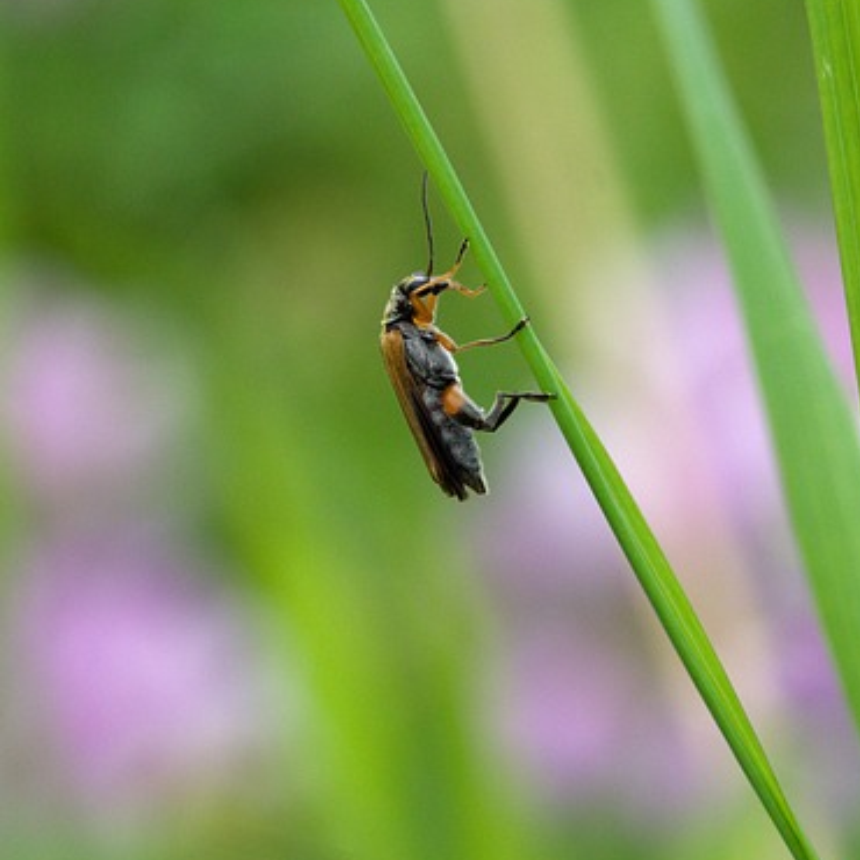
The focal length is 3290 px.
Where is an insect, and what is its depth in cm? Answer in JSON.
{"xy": [440, 375], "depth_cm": 13.4}
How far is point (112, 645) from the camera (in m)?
0.19
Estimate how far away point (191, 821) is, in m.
0.19
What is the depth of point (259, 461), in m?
0.14
